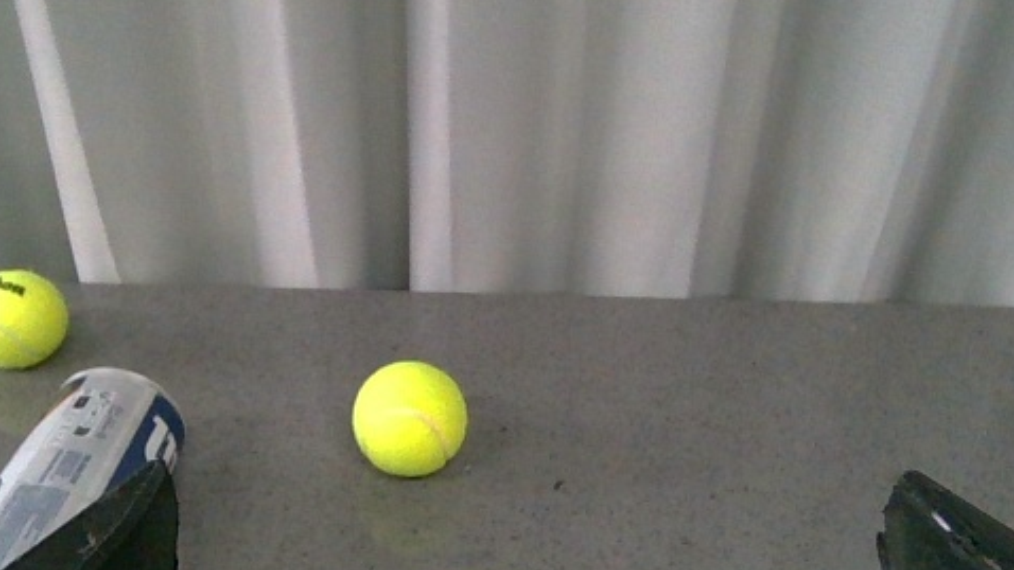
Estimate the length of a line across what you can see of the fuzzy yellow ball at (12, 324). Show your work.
True size ≈ 6.8 cm
Opposite edges: (12, 270), (12, 367)
Size in the image = 367 - 270 = 97 px
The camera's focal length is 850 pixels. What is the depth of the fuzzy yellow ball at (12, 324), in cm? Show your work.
Distance = focal length · true size / size in the image = 850 · 6.8 / 97 = 59.6 cm
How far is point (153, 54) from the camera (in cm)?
62.5
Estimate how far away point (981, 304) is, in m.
0.717
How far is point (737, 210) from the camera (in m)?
0.696
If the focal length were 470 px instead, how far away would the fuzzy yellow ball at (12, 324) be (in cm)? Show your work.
Distance = focal length · true size / size in the image = 470 · 6.8 / 97 = 32.9 cm
